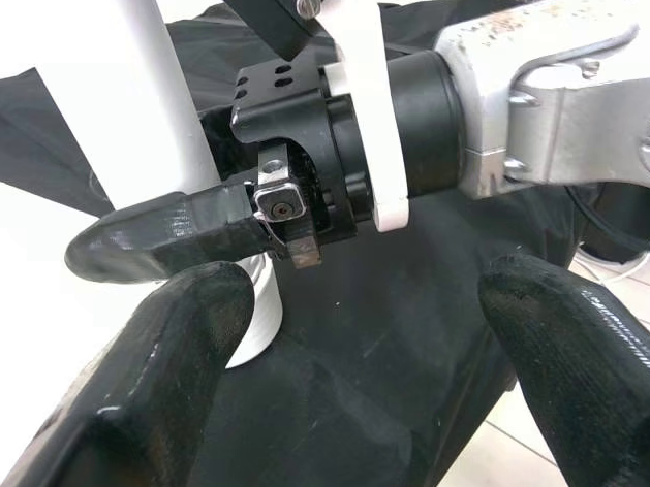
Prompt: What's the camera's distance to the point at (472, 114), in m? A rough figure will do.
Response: 0.11 meters

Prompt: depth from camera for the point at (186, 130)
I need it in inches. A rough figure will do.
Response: 5 inches

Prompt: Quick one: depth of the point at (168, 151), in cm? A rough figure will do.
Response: 13 centimeters

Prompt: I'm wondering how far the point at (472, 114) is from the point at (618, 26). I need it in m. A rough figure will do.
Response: 0.04 meters

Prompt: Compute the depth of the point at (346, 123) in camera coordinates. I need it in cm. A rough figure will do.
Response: 12 centimeters

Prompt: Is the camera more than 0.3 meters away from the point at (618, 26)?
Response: no

